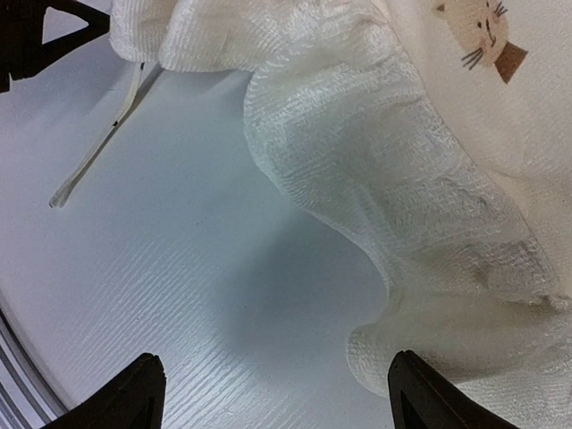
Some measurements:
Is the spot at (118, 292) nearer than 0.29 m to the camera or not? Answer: Yes.
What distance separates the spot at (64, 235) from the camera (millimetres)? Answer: Roughly 199 mm.
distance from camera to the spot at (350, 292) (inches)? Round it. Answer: Roughly 8 in.
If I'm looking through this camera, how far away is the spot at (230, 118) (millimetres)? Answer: Roughly 219 mm.
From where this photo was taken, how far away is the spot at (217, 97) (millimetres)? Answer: Roughly 223 mm.
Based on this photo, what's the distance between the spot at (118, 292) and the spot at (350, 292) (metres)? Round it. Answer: Roughly 0.16 m.
